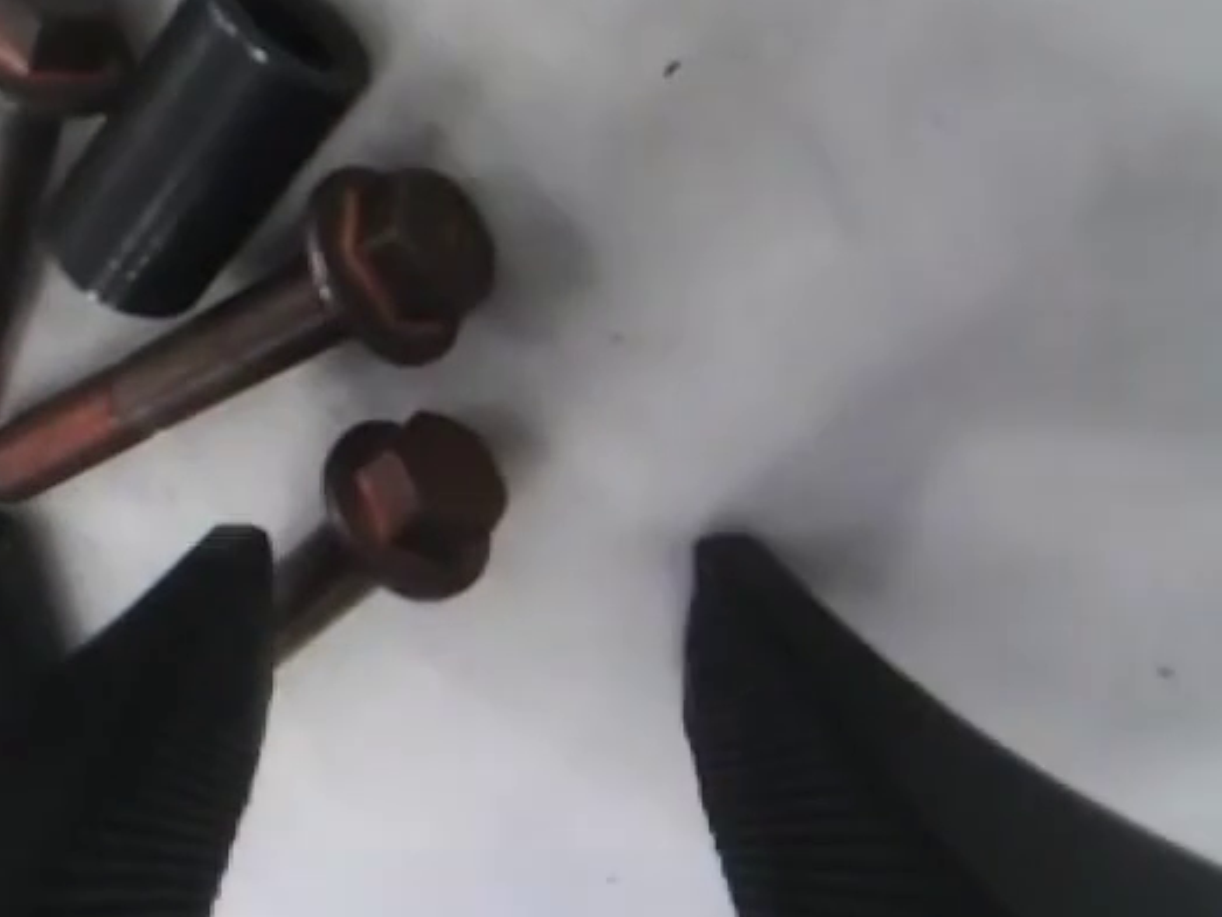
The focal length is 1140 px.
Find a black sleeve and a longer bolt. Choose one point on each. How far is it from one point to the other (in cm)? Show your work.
Black sleeve: at (199, 131), depth ≈ 10.4 cm
Longer bolt: at (234, 351), depth ≈ 11.9 cm
Difference across the image ≈ 2.0 cm
Depth difference = 11.9 - 10.4 = 1.5 cm
Straight-line distance = √(difference across the image² + depth difference²) = √(2.0² + 1.5²) = 2.5 cm
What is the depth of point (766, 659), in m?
0.10
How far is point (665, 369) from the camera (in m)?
0.11
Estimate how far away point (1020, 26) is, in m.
0.09
